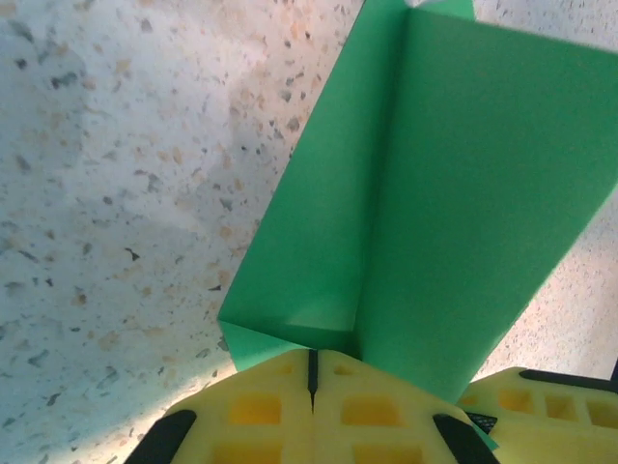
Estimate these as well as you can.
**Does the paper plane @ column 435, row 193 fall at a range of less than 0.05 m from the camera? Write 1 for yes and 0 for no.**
0

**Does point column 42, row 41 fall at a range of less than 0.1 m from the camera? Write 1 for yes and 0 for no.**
1

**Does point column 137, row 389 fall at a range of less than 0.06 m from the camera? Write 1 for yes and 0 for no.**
0

